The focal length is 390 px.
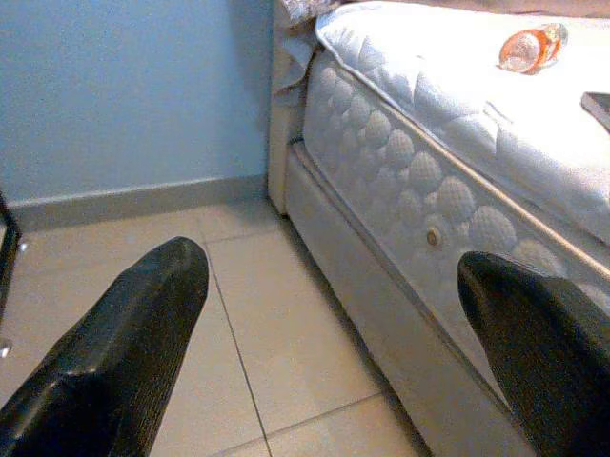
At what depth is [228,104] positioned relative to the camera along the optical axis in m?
0.989

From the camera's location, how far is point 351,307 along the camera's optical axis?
2.603 feet

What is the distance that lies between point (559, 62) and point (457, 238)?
0.353 meters

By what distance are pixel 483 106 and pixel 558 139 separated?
10.7cm

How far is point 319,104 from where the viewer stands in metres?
0.783

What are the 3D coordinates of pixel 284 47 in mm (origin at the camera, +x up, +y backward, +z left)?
(371, -793, 44)

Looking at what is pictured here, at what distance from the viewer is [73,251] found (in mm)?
953

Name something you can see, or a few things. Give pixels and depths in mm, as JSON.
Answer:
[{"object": "bottle", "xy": [531, 49], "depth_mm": 511}]

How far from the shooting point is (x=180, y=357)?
8.6 cm

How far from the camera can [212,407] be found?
71.3 centimetres

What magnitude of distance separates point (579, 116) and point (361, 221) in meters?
0.360

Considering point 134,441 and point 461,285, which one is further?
point 461,285

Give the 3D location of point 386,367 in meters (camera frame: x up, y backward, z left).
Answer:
(-0.258, -0.712, -0.148)

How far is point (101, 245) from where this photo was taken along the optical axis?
0.974 metres

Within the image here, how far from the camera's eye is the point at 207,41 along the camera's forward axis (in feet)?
2.903

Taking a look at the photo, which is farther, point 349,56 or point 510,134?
point 349,56

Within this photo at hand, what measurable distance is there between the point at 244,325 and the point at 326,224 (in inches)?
11.02

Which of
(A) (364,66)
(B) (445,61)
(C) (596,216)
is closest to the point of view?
(C) (596,216)
